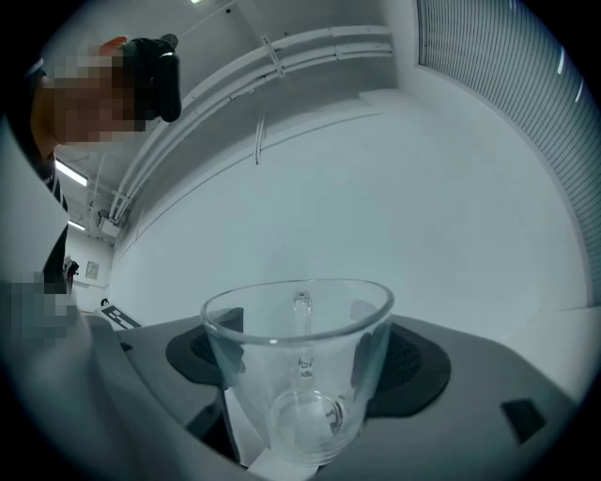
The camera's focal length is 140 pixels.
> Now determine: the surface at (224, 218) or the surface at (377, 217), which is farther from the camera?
surface at (224, 218)
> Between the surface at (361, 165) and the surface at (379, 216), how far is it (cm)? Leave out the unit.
27.5
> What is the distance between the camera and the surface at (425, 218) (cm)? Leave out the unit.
42.4
